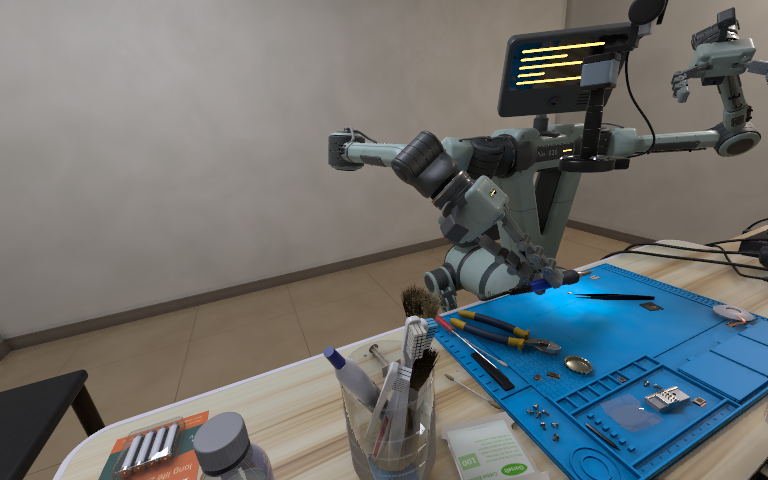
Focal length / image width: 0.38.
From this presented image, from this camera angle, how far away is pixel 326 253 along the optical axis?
96.86 inches

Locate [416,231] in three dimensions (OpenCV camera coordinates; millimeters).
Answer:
(285, -75, 2744)

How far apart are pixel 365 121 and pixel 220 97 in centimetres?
94.4

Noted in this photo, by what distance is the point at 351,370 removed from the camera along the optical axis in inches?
9.43

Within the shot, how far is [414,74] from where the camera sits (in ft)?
7.695

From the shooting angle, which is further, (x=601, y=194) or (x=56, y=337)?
(x=601, y=194)

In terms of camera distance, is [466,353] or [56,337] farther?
[56,337]

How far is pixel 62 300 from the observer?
1864 millimetres

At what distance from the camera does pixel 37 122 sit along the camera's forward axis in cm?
161.4

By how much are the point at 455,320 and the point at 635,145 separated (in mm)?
848

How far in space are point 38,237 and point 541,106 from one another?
8.300 feet

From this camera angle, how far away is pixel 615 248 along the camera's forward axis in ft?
8.387

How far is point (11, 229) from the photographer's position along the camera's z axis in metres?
1.687

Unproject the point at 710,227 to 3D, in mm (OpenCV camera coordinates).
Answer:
(2242, -86, 2147)

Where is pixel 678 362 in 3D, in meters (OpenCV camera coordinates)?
(0.373, 0.155, 0.396)

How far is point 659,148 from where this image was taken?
920 millimetres

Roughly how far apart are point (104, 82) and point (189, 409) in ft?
6.836

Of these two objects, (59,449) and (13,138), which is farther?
(13,138)

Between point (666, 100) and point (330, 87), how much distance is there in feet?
7.807

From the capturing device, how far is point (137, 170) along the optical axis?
6.023 feet

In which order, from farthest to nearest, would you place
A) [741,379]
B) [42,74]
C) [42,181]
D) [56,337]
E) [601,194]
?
[601,194] > [56,337] > [42,181] > [42,74] > [741,379]

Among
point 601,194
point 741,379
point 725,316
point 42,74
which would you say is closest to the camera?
point 741,379

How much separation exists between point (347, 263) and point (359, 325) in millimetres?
812
